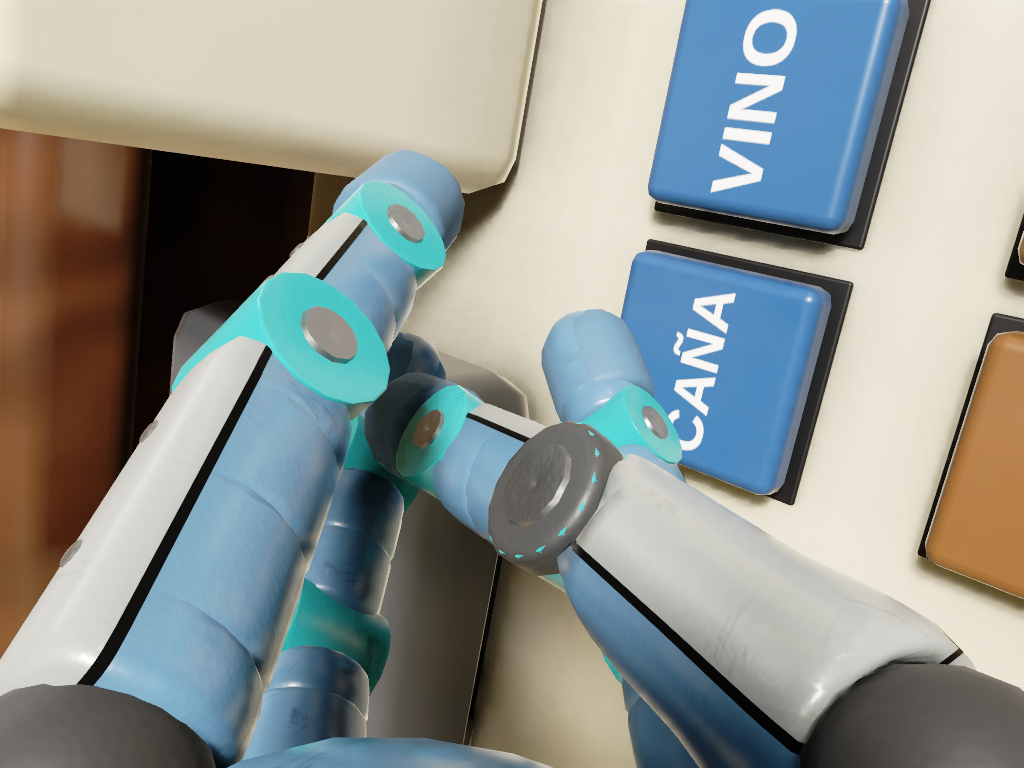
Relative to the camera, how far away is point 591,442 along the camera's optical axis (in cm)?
7.9

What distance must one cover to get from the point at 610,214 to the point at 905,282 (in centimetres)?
6.6

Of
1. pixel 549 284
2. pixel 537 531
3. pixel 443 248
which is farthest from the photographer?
pixel 549 284

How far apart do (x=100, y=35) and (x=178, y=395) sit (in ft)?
0.278

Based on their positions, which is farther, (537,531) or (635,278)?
(635,278)

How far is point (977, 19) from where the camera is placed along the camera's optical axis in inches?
5.69

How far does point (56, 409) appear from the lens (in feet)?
0.845

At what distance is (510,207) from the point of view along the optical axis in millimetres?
213

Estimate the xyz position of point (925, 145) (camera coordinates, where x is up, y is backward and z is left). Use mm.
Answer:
(43, -151, -74)

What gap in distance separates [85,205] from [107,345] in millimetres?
43

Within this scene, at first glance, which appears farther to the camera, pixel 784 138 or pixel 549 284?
pixel 549 284

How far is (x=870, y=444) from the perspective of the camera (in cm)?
16.1

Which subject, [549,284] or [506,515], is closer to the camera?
[506,515]

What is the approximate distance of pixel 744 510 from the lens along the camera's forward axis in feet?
0.586

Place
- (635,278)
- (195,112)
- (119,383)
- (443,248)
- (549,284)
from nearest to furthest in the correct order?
1. (443,248)
2. (195,112)
3. (635,278)
4. (549,284)
5. (119,383)

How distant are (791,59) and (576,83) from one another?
57 mm

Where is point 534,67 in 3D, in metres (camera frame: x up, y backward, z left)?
(0.076, -0.205, -0.005)

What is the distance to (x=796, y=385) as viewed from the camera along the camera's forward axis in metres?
0.160

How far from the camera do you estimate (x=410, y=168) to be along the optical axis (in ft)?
0.366

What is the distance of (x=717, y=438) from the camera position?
0.556 feet

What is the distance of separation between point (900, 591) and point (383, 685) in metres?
0.111

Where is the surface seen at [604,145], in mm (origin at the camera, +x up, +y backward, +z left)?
(55, -194, -21)

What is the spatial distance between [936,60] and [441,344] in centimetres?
13.4
